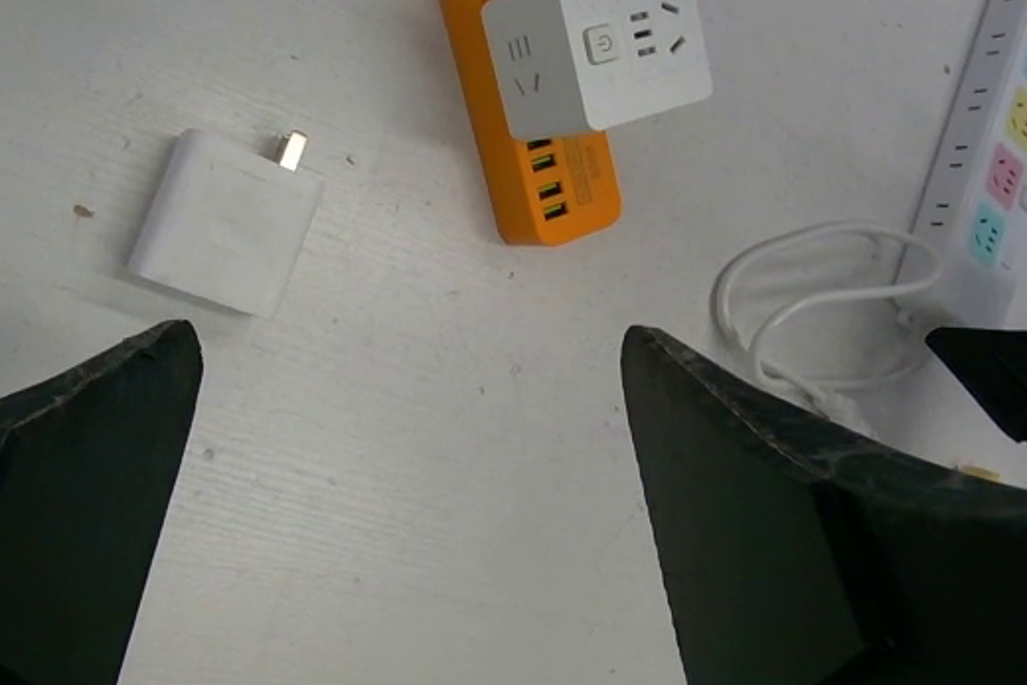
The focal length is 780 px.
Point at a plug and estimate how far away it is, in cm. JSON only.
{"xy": [597, 40], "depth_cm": 27.0}
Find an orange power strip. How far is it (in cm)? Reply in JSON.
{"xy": [553, 188], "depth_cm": 34.2}
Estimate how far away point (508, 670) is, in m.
0.38
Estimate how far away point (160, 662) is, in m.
0.30
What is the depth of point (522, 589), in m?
0.38
